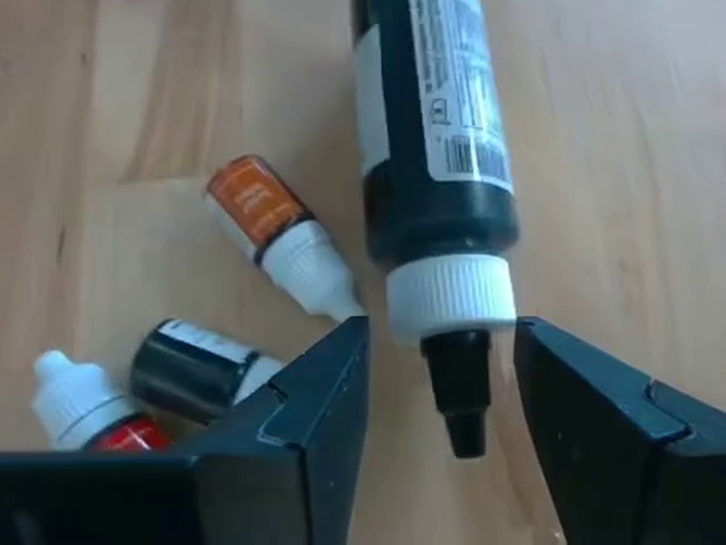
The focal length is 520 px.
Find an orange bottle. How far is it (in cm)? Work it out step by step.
Pixel: (272, 226)
Opposite edges: (261, 269), (315, 220)
Size in pixels = sqrt((315 - 261)^2 + (269 - 220)^2) = 73 px
Physical size: about 1.7 cm
Distance = focal length * physical size / size in pixels = 520 * 1.7 / 73 = 12.1 cm
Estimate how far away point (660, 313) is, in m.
0.131
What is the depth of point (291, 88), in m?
0.149
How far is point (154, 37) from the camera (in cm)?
15.4
